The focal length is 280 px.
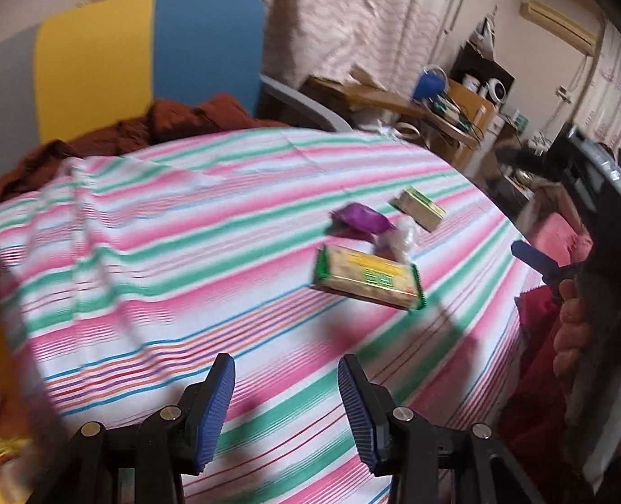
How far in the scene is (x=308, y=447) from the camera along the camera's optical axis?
0.148m

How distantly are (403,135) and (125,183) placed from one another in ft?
3.583

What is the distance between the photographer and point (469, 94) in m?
1.578

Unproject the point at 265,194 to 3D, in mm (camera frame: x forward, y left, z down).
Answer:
(329, 53, -70)

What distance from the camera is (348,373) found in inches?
3.80

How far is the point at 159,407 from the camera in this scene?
13.8 centimetres

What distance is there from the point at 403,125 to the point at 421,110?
214mm

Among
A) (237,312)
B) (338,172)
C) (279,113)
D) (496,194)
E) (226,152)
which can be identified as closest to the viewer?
(237,312)

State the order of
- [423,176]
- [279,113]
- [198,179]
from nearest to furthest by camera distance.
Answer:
[198,179] < [423,176] < [279,113]

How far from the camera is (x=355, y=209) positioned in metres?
0.302

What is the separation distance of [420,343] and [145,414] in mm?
232

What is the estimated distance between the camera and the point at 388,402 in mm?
78

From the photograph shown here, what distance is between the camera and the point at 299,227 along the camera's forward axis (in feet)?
0.996

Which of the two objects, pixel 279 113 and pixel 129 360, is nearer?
pixel 129 360

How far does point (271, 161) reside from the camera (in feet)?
1.265

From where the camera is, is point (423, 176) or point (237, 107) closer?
point (237, 107)

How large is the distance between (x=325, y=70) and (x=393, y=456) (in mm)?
1125

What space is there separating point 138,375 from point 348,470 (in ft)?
0.520

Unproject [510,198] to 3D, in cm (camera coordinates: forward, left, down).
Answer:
(195.8, -176.0, -52.8)

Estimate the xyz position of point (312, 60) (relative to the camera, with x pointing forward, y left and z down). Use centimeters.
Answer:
(84.0, -2.3, -70.4)

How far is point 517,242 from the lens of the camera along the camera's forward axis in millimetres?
216

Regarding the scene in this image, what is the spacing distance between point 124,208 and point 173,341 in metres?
0.177

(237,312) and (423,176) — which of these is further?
(423,176)
